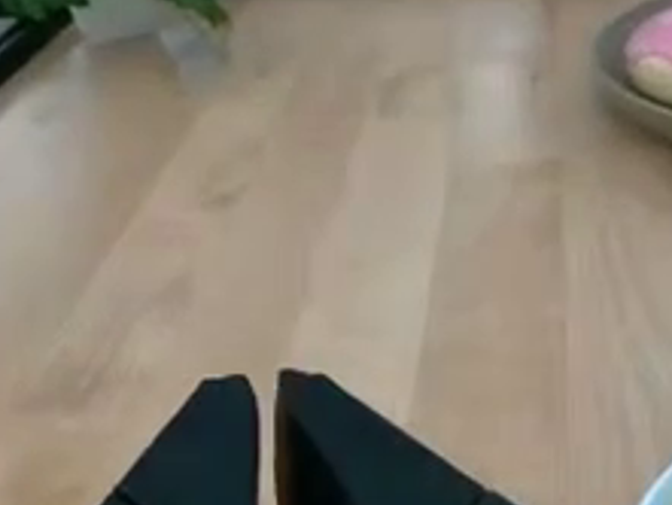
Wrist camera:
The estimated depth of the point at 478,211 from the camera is 0.433 m.
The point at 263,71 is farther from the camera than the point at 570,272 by 0.204 m.
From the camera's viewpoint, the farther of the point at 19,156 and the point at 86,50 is the point at 86,50.
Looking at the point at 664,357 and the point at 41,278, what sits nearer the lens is the point at 664,357.
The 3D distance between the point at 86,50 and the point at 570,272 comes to 0.406 m.
